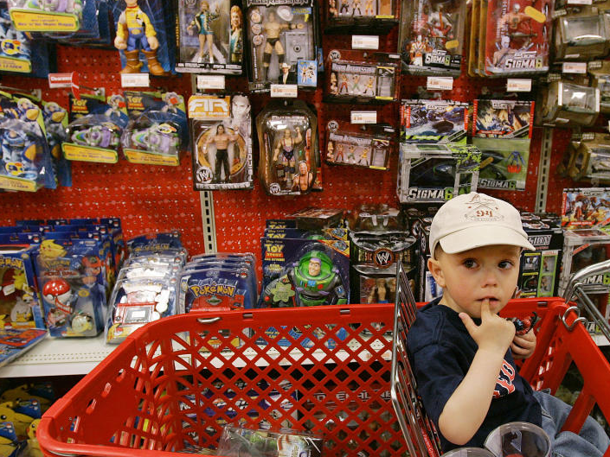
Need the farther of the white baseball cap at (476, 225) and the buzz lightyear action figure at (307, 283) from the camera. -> buzz lightyear action figure
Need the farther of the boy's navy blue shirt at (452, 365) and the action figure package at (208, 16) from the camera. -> action figure package
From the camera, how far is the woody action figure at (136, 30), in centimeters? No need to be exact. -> 148
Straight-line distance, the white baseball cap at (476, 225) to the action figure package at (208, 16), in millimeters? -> 949
